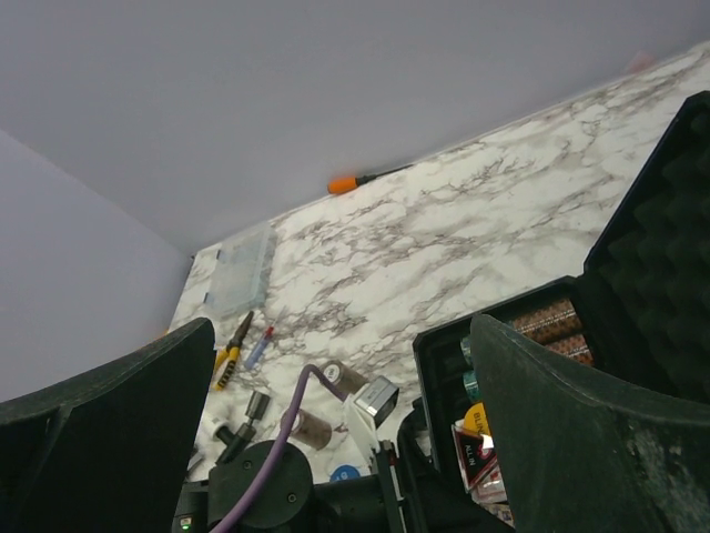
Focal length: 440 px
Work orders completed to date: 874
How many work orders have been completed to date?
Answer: 874 work orders
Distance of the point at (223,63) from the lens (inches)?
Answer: 28.6 inches
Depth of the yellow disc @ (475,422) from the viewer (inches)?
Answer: 19.0 inches
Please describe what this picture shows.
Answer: The picture shows a marble-patterned work surface against plain walls, with assorted tools, small cylinders and an open black case on it, viewed past the dark jaws of a gripper.
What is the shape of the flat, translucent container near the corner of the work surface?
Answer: The container is roughly rectangular.
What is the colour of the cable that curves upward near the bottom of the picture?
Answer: Purple
